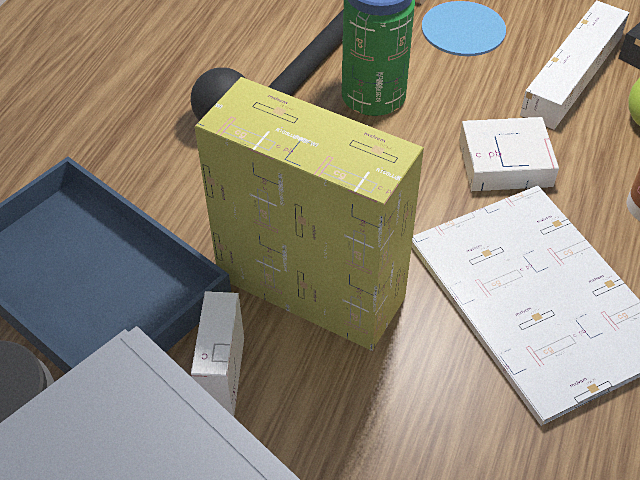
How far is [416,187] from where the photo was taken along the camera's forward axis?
0.687 metres

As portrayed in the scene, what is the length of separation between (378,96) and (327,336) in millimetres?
284

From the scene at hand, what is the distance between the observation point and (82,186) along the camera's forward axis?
0.892m

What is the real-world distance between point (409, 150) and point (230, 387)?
0.234 m

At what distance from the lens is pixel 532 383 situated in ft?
2.438

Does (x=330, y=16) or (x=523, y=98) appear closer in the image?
(x=523, y=98)

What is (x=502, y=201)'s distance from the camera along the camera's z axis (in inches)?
34.27

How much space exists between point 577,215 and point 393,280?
239 mm

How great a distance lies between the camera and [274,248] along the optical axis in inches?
29.06

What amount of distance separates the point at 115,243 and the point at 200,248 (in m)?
0.081

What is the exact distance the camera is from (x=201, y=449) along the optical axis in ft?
1.569

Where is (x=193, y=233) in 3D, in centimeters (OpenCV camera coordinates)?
(-12.2, -0.6, 85.9)

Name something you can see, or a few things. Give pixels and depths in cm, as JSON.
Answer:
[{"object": "book", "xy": [538, 301], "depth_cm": 79.5}, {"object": "tray", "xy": [94, 268], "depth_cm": 82.9}]

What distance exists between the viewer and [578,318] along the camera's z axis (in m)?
0.784

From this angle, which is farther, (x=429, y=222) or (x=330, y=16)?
(x=330, y=16)

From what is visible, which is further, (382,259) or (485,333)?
(485,333)

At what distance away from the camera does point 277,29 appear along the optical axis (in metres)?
1.056

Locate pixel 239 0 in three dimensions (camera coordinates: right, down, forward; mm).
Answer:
(-99, -295, 1092)
